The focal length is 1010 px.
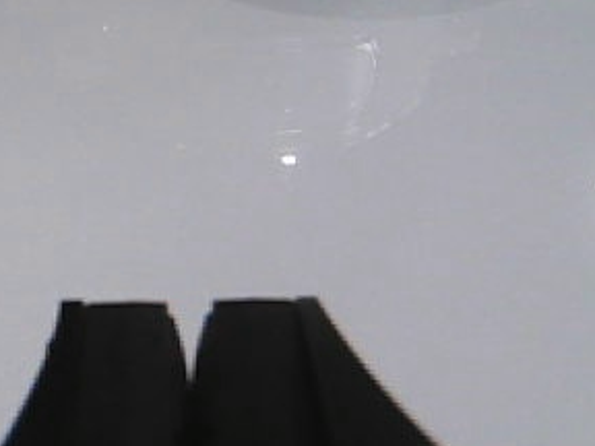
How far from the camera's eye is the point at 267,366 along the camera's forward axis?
10.7 cm

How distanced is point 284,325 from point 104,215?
0.29 metres

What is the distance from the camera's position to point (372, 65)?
486 mm

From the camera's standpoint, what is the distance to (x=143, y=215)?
0.39 metres

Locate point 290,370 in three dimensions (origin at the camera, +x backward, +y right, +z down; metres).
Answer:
(-0.106, -0.001, 0.015)

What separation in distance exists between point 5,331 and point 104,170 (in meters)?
0.10

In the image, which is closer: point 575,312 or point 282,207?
point 575,312

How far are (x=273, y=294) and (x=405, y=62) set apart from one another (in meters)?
0.18

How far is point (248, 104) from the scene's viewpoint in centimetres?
45.8

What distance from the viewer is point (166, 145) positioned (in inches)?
16.94

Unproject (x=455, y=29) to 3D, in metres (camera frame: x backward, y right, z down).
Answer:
(-0.516, 0.079, -0.097)

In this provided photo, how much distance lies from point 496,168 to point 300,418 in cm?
33.5

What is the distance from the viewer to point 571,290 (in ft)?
1.20

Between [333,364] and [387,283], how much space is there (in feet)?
0.86

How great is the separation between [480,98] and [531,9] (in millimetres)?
98

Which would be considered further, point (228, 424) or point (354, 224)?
point (354, 224)

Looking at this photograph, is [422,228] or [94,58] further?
[94,58]

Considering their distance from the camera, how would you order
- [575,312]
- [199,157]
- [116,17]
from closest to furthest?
[575,312] < [199,157] < [116,17]

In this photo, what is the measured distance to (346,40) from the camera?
1.664 feet

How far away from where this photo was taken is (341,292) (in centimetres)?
36.1

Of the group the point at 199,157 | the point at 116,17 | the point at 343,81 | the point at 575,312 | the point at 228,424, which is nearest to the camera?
the point at 228,424

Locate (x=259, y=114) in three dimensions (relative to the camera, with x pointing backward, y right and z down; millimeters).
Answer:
(-450, -17, -48)

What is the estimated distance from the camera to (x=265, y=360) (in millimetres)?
107
